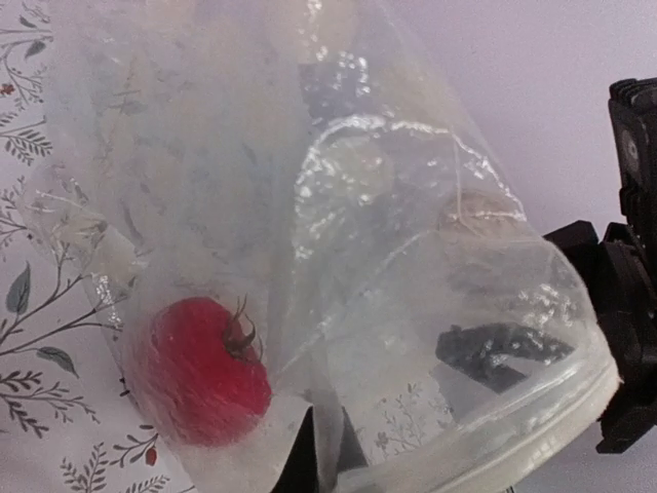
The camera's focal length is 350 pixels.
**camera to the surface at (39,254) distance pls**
16.5 centimetres

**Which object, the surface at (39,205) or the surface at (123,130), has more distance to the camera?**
the surface at (123,130)

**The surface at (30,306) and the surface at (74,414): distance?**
6.6 centimetres

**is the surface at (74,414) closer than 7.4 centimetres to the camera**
no

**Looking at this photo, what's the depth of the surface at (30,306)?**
14.9 centimetres

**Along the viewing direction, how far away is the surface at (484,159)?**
40.5 centimetres

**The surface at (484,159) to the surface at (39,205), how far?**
45.8 centimetres

